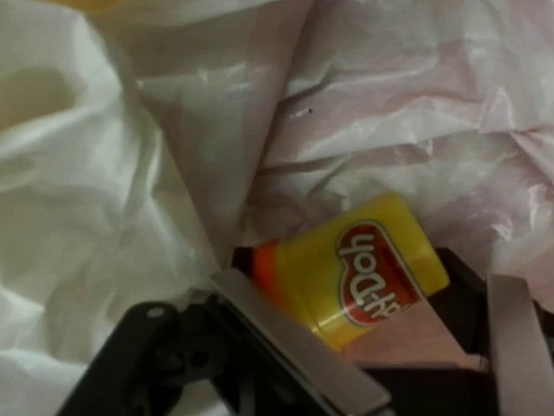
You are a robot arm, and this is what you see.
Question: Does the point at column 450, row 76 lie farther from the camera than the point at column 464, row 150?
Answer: No

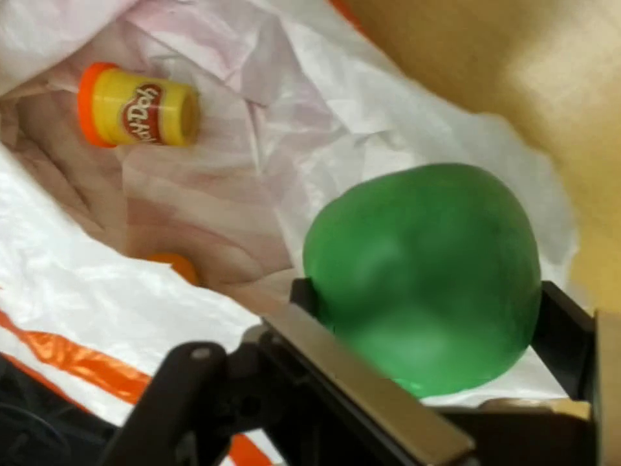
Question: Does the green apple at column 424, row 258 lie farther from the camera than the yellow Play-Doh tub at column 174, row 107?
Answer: No

